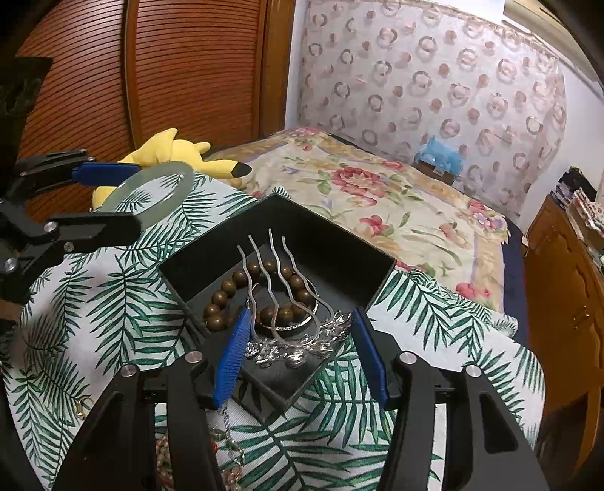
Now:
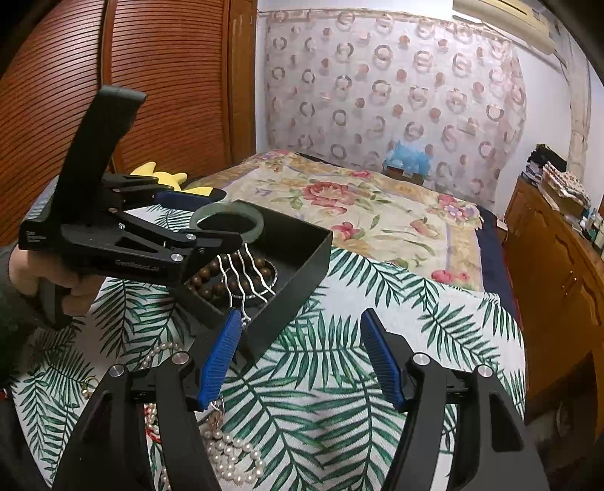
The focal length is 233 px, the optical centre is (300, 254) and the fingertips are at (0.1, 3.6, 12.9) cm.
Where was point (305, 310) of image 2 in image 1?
[346, 349]
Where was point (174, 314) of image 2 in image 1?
[184, 334]
